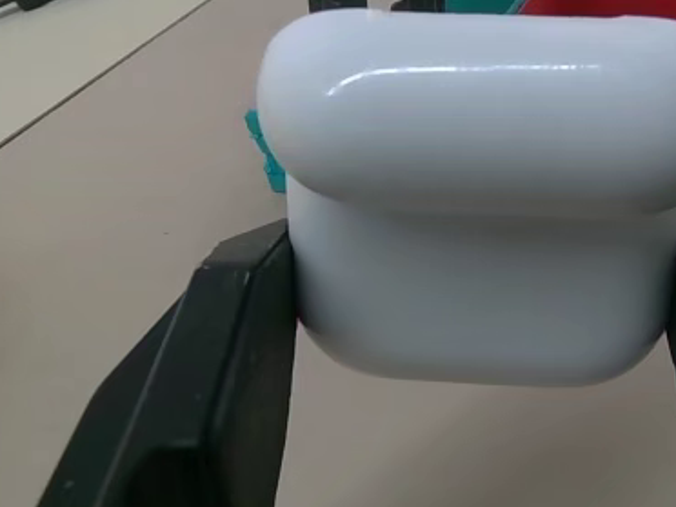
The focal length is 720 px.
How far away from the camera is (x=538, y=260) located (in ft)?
0.272

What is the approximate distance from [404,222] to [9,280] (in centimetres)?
21.0

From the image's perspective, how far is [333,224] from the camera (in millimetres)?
86

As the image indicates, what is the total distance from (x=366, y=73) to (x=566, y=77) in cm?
1.9

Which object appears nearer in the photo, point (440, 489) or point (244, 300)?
point (244, 300)

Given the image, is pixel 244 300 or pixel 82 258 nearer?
pixel 244 300

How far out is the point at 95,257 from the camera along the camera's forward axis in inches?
10.01

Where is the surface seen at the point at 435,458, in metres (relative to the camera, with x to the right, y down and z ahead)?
(0.021, 0.045, 0.156)

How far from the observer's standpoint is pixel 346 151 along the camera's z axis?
71 millimetres

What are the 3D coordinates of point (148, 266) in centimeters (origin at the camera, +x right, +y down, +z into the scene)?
(-6.2, 0.4, 24.3)

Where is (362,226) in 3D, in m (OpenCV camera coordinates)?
(0.003, -0.003, 0.085)

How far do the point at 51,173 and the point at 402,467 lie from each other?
220 millimetres

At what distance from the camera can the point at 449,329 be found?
3.52 inches

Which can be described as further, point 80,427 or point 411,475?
point 411,475

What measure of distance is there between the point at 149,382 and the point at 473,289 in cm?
3.9

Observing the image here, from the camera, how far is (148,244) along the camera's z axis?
9.94 inches

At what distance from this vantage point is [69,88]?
1.245 feet

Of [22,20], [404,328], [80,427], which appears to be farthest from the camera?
[22,20]

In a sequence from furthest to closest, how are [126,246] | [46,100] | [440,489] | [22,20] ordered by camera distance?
[22,20], [46,100], [126,246], [440,489]

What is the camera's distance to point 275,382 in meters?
0.086

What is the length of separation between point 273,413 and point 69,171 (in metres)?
0.253

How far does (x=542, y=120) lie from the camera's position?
6.7 centimetres

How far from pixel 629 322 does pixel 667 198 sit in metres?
0.021
